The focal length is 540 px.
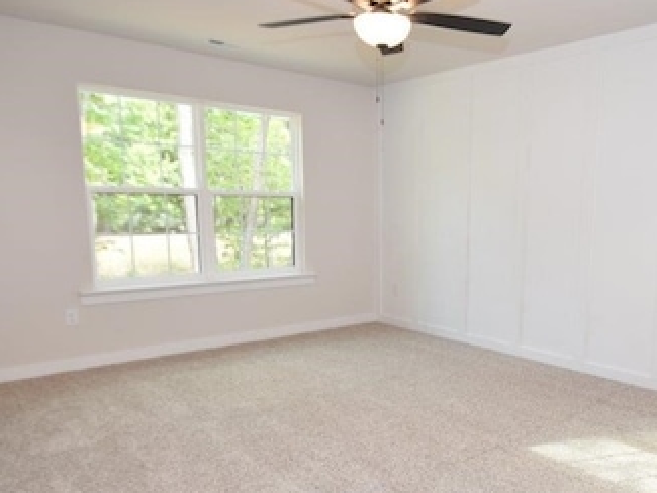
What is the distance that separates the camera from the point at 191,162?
5.18 metres

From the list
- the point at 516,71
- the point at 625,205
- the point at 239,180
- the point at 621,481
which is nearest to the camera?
the point at 621,481

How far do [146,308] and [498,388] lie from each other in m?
3.04

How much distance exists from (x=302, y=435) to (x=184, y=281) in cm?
240

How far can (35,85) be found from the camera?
15.0 ft

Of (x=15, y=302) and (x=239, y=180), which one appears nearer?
(x=15, y=302)

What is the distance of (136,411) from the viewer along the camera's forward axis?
3.74 meters

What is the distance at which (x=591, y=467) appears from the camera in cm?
249

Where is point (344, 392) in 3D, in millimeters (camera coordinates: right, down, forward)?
(148, 1043, 3844)

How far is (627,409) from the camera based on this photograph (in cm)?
318

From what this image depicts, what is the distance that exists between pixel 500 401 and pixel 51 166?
3.74m

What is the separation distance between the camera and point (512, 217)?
455cm

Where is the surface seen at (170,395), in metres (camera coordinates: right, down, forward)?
(-1.02, 1.04, 4.02)

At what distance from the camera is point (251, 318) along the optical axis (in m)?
5.51

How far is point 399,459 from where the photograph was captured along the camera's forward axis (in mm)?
2762

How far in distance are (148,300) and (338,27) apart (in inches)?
108

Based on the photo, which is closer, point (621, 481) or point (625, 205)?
point (621, 481)

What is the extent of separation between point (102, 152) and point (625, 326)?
4.33 m

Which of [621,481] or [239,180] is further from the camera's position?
[239,180]

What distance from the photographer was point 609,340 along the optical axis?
12.4 feet

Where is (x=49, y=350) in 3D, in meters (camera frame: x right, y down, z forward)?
(-2.04, 0.82, 4.70)

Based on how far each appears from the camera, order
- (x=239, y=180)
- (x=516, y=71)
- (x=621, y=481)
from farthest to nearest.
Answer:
(x=239, y=180) > (x=516, y=71) > (x=621, y=481)

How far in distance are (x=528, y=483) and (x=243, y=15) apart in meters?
3.43
